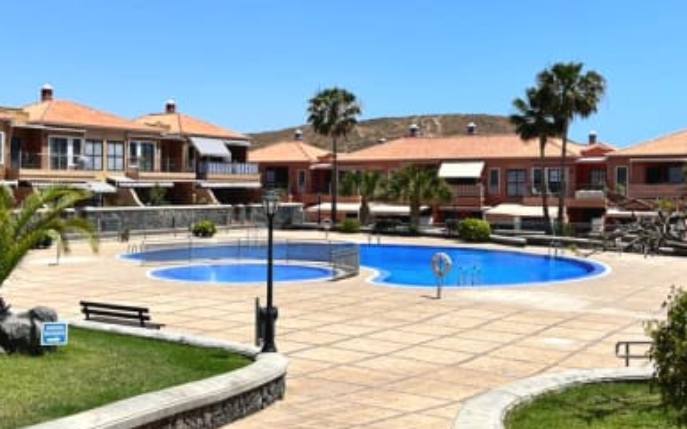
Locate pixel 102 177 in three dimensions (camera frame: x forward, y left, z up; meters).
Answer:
(52.38, 15.00, 2.32)

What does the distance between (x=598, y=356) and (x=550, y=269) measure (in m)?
21.9

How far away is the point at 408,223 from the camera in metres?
56.3

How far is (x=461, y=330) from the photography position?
19706mm

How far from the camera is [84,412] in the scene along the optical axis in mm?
9122

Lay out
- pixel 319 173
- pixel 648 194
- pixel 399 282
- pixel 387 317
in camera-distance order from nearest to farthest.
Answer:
pixel 387 317 < pixel 399 282 < pixel 648 194 < pixel 319 173

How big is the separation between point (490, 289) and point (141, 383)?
17615 mm

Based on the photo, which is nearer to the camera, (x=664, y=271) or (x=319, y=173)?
(x=664, y=271)

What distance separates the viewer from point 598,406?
1065cm

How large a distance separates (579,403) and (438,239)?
3887 centimetres

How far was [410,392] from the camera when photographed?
1338 cm

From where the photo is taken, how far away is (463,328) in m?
20.0

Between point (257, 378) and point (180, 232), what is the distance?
39479mm

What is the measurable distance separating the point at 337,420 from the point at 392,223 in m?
42.9

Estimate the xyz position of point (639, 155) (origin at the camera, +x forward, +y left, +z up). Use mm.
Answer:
(53815, -18352, 3670)

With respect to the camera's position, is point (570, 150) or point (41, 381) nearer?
point (41, 381)

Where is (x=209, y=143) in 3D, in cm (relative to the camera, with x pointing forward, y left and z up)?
(6015, 956, 506)

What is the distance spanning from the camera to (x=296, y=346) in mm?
17324

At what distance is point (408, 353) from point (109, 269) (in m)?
18.0

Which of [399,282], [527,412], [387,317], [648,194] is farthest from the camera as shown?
[648,194]

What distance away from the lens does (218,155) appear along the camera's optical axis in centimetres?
5993

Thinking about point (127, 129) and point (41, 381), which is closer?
point (41, 381)

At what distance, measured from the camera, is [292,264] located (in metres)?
36.7
